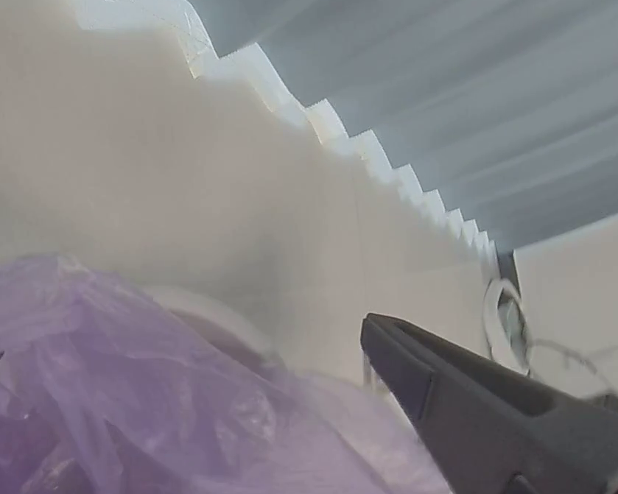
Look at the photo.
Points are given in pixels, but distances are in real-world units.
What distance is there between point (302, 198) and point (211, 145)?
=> ~8.3 inches
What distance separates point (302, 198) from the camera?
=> It's about 27.6 inches away.
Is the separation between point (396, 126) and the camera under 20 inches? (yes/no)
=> no
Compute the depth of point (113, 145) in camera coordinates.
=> 16.3 inches, roughly.
